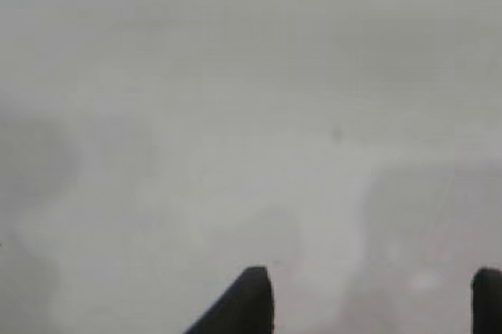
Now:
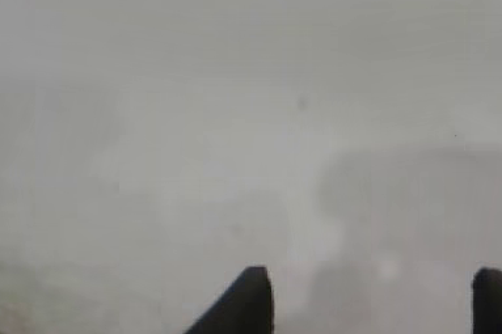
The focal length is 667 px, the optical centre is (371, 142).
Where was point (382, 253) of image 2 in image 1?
[415, 270]
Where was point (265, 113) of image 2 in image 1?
[299, 136]
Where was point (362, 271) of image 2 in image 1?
[396, 288]
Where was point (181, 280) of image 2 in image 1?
hidden
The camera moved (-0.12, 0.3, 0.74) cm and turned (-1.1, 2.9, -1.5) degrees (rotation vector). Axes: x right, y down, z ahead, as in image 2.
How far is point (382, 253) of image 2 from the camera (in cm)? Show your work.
Same point in image 1: (415, 270)
Lens distortion: small
Corrected for the turn = (415, 270) rotated by (1.1, -2.9, 1.5) degrees = (378, 257)
Disparity in x = 378 - 382 = -4 px, too small to triangulate
Depth: about 23.8 cm
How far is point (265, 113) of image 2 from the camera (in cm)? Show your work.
Same point in image 1: (299, 136)
Lens distortion: small
Corrected for the turn = (299, 136) rotated by (1.1, -2.9, 1.5) degrees = (265, 121)
Disparity in y = 121 - 113 = 8 px, too small to triangulate
Depth: about 25.3 cm
